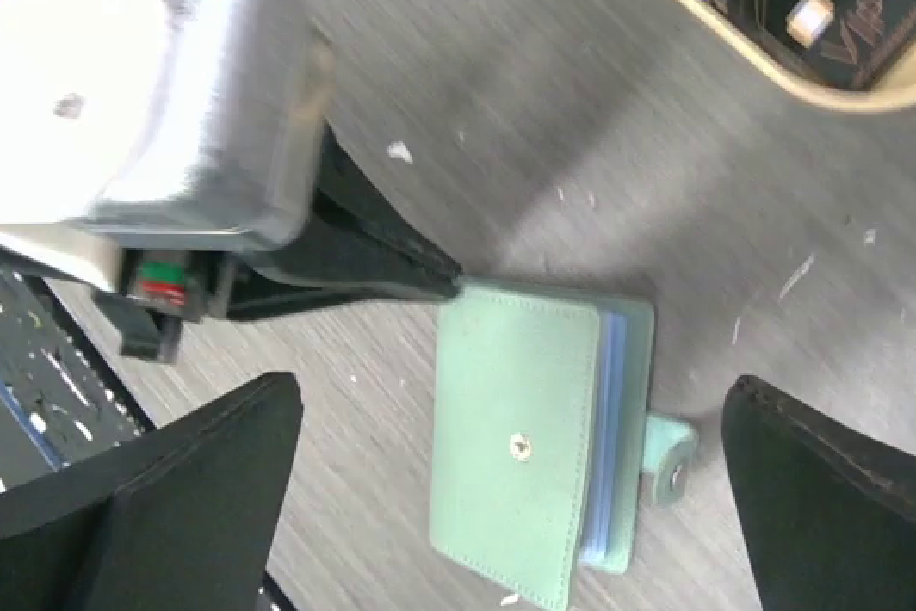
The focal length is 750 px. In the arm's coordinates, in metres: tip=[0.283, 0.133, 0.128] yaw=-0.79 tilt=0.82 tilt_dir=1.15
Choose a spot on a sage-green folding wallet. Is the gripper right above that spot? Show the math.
Sage-green folding wallet: at (546, 432)
Where the gripper would land: (618, 320)
Error right in the picture: about -0.022 m
Error up in the picture: about -0.038 m
Picture right, in the arm's axes = (cos(yaw), sin(yaw)) = (cos(-0.79), sin(-0.79)) = (0.704, -0.710)
Picture up, in the arm's axes = (-sin(yaw), cos(yaw)) = (0.710, 0.704)
Move = error right * picture right + error up * picture up = -0.022 * (0.704, -0.710) + (-0.038) * (0.710, 0.704) = (-0.042, -0.011) m
Goal = tip + move = (0.283, 0.133) + (-0.042, -0.011) = (0.241, 0.122) m
Length of the move = sqrt((-0.042)^2 + (-0.011)^2) = 0.043 m
Lined up (within 0.02 m)? 0.043 >= 0.02, so no
